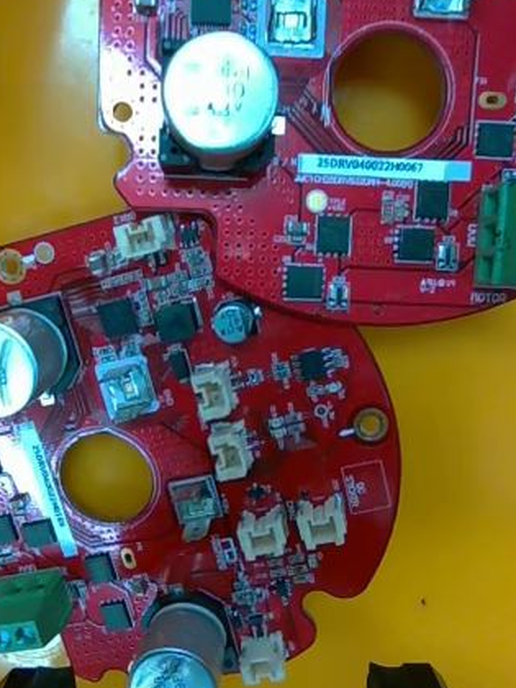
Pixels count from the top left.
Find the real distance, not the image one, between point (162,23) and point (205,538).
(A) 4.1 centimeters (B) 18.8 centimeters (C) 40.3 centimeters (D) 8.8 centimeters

D

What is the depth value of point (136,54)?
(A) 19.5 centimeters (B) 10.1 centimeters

B

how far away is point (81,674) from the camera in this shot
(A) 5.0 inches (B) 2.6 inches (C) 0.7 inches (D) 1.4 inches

A

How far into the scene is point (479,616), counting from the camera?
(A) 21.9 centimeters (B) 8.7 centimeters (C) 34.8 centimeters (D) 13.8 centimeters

D

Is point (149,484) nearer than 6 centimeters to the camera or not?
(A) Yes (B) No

B

